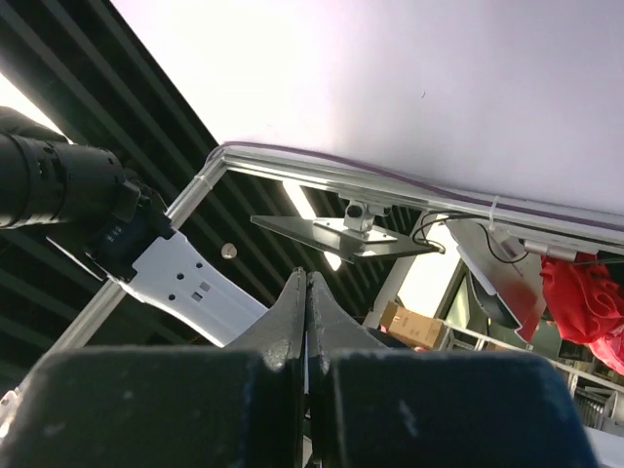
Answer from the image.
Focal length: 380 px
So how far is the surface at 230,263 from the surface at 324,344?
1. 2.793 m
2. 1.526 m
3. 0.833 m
1.
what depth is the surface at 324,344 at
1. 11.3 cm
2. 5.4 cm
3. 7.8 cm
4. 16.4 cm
3.
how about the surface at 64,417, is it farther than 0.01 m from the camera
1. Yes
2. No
1.
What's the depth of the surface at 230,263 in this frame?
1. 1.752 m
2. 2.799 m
2.
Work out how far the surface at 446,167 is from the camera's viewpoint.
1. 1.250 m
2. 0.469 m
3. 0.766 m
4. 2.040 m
2.
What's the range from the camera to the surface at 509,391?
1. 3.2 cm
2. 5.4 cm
1.
